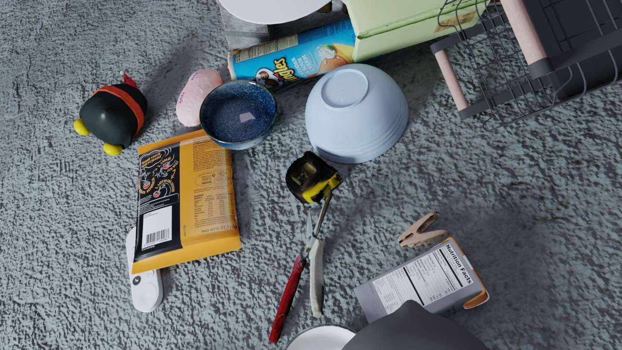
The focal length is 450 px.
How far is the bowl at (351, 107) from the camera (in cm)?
61.8
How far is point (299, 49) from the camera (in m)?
0.65
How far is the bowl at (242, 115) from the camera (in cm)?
67.4
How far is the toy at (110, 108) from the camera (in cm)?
76.5
